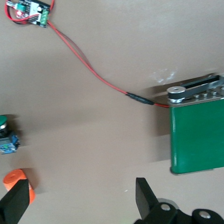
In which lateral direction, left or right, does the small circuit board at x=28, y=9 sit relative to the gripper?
left
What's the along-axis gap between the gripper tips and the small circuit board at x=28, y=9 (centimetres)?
14.1 cm
